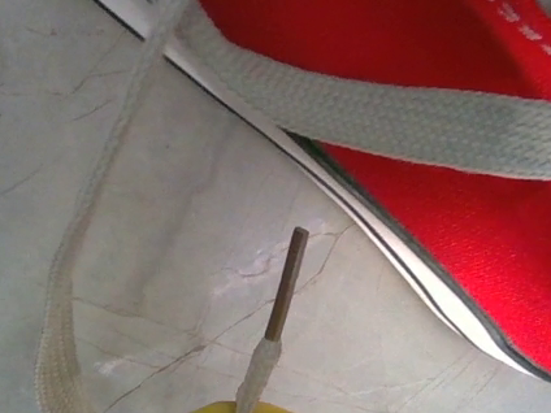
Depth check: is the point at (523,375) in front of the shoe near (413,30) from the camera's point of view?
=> no
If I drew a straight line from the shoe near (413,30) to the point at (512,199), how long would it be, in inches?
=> 1.4
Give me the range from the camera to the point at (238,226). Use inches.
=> 4.3
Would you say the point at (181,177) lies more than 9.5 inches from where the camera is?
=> no
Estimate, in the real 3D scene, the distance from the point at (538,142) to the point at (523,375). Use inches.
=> 4.6
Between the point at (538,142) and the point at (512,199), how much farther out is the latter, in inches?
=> 0.8
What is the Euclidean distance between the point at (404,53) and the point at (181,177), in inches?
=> 2.0
